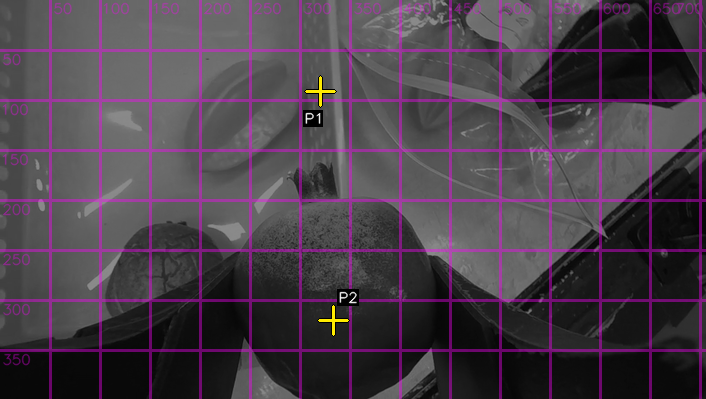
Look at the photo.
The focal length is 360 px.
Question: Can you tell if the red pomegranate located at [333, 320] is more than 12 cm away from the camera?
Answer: No

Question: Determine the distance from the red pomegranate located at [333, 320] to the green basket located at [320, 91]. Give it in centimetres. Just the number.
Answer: 18.7

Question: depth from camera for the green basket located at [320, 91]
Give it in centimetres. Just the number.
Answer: 24.8

